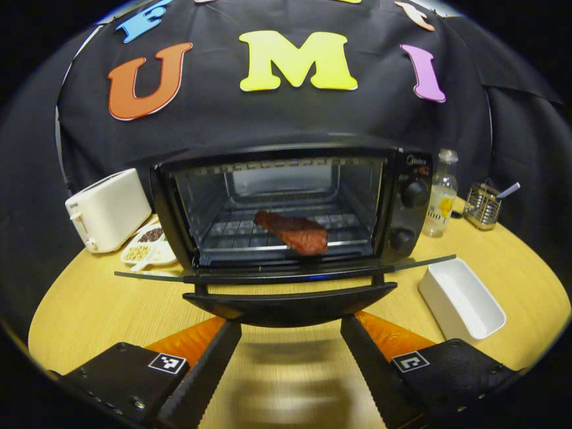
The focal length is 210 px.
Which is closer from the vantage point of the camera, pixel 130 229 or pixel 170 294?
pixel 170 294

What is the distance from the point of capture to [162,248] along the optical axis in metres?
0.338

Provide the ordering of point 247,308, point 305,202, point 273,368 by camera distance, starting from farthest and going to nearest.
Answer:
1. point 305,202
2. point 273,368
3. point 247,308

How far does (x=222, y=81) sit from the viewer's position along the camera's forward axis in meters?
0.447

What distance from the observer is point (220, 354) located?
89mm

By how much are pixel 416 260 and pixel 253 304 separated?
0.292 metres

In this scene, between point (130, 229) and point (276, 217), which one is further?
point (130, 229)

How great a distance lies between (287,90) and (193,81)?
0.885 feet

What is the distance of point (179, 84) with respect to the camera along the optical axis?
1.415ft

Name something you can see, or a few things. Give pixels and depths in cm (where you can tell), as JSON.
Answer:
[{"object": "electric oven", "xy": [295, 208]}, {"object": "door handle", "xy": [289, 307], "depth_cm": 9.4}, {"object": "glass door", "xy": [281, 275]}]

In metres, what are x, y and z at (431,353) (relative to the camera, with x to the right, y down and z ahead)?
(0.065, 0.069, 0.056)

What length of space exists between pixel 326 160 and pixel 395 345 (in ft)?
0.611

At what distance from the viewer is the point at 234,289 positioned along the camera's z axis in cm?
25.5

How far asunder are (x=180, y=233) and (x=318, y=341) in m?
0.223

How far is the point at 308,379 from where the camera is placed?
5.41 inches

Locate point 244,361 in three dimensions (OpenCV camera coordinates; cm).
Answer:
(-4.4, 16.7, 16.0)

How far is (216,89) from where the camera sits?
45.5 cm

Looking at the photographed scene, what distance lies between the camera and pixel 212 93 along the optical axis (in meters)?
0.460
